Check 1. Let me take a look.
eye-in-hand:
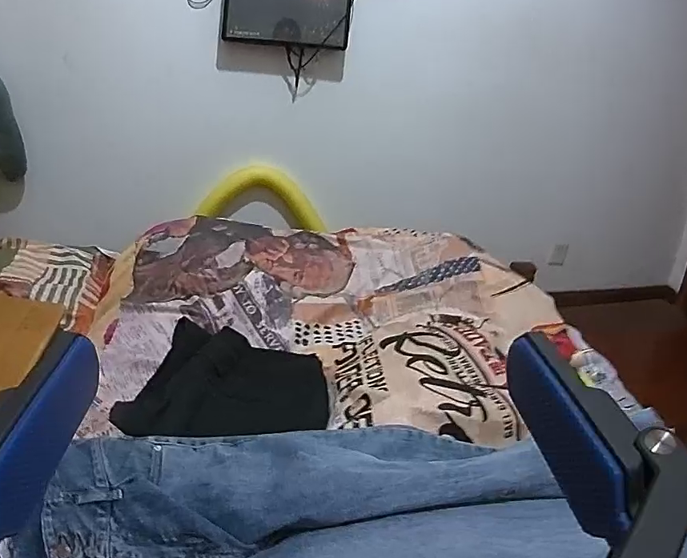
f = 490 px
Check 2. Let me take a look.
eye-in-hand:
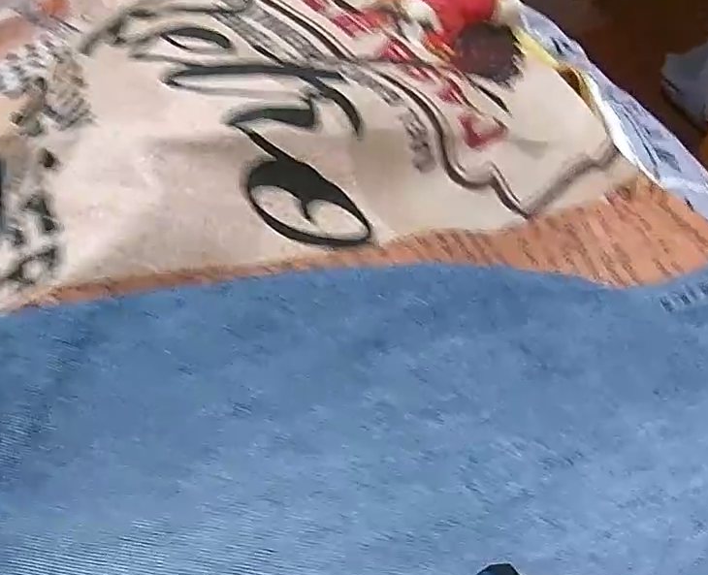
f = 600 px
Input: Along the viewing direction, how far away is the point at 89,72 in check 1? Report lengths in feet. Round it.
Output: 4
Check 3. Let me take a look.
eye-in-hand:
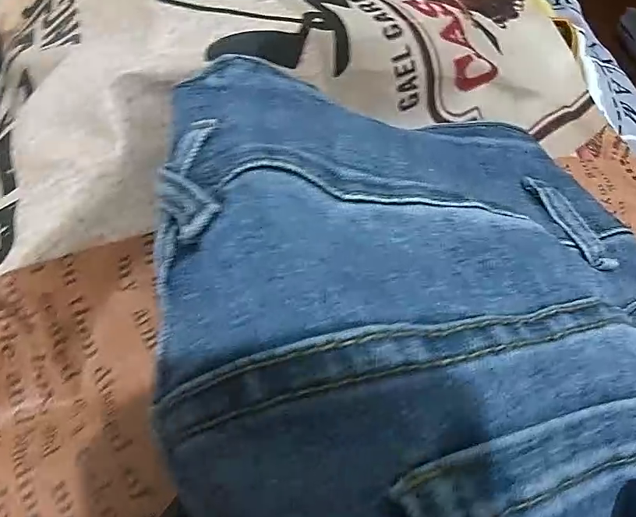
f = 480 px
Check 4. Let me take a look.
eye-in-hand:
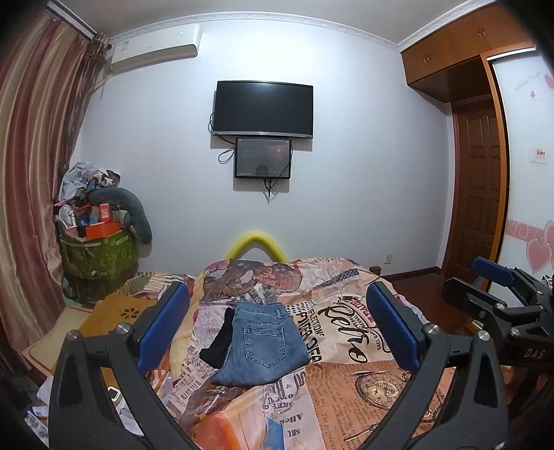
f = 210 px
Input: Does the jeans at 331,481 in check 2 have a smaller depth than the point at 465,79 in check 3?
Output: Yes.
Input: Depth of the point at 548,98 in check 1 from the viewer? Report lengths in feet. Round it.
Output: 6
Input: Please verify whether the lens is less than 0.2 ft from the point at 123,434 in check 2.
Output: No.
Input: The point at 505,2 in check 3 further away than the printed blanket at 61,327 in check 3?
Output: Yes.
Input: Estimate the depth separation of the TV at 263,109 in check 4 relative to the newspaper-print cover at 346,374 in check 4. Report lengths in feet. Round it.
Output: 3
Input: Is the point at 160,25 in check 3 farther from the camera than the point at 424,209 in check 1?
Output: No.
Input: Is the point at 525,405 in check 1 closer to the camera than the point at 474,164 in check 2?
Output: Yes.
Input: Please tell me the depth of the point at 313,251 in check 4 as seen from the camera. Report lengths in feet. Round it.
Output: 6
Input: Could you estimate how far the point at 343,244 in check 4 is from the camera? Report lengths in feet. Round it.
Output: 6
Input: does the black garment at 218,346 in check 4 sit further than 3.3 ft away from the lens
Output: No.
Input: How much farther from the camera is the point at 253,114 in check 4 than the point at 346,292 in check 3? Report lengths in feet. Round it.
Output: 4
